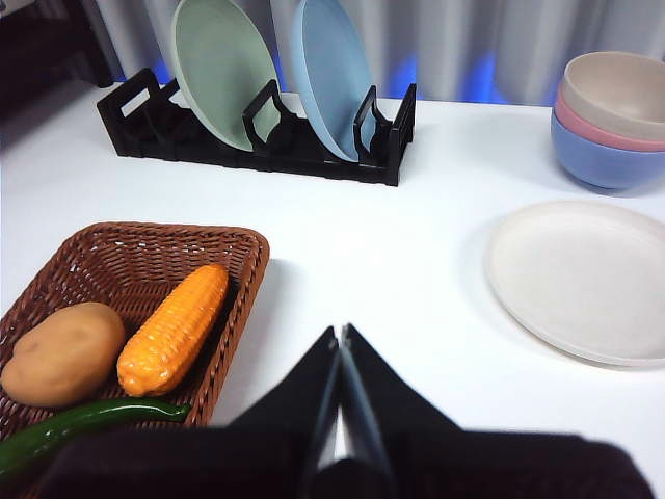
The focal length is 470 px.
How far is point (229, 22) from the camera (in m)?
0.625
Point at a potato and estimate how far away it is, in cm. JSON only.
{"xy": [63, 353], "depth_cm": 33.5}
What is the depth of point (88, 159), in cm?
67.7
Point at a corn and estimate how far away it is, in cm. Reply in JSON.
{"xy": [174, 329], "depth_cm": 35.7}
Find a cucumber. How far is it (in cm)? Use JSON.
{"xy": [88, 423], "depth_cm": 32.9}
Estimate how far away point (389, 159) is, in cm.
56.7
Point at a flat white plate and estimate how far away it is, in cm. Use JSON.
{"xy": [583, 280], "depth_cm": 44.6}
